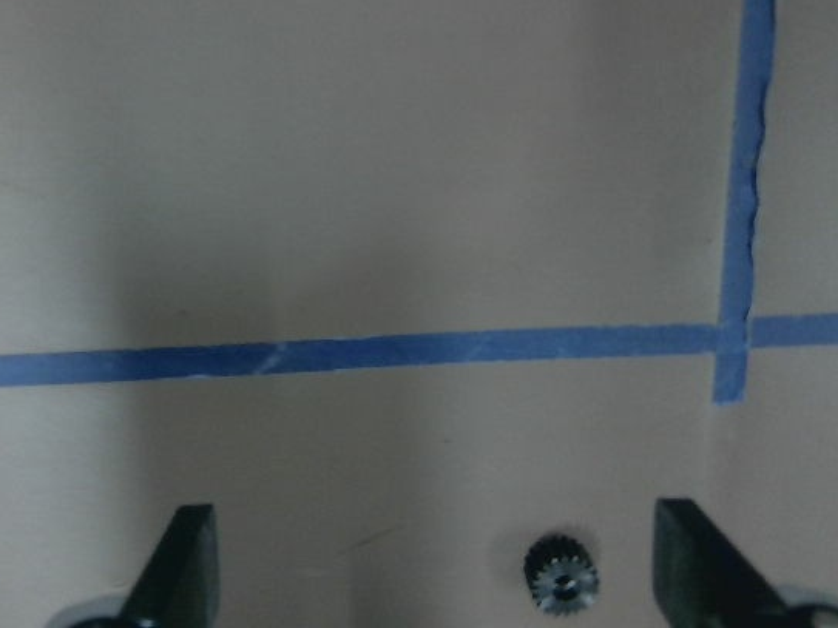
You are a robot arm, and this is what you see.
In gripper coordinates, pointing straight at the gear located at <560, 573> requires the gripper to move down.
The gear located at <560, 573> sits 8.9 cm from the gripper's fingertips.
